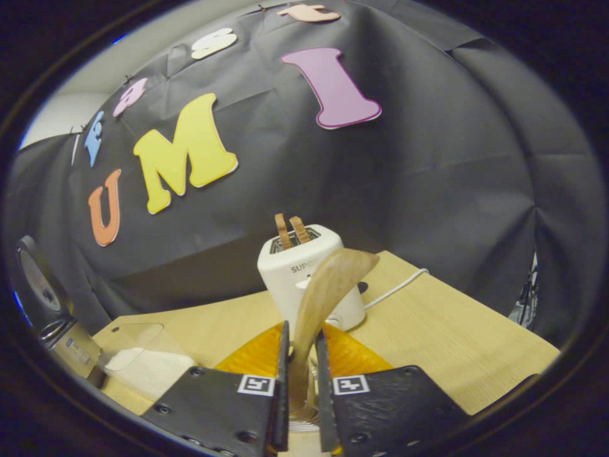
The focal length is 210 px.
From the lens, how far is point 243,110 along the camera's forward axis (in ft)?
1.424

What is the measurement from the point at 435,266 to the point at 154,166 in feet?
2.861

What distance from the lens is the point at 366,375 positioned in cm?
6.2

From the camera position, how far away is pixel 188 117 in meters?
0.454

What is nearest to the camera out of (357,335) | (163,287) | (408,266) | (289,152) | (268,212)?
(357,335)

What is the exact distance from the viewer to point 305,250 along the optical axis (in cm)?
25.7

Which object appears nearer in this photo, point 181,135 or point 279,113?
point 279,113

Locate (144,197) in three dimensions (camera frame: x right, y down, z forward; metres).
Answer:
(-0.506, -0.128, 0.520)

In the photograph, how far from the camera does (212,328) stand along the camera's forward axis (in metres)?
0.385

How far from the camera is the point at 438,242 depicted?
0.460 meters

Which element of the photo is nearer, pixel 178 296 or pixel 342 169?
pixel 342 169

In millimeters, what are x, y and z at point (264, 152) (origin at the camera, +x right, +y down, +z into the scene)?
(-88, -199, 446)

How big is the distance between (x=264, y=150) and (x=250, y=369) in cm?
46.8

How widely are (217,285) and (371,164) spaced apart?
0.552m

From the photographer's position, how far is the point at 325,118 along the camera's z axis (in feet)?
1.338

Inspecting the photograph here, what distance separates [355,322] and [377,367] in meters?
0.203

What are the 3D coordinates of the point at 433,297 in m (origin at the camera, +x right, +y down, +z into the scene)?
(0.201, 0.114, 0.262)

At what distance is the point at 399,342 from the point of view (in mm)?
201

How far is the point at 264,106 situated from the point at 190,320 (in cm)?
65.0

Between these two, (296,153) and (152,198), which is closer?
(296,153)

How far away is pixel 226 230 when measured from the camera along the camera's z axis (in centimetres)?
50.3

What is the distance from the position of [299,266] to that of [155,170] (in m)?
0.578

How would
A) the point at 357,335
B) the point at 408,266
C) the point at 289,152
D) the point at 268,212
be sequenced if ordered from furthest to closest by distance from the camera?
1. the point at 268,212
2. the point at 289,152
3. the point at 408,266
4. the point at 357,335
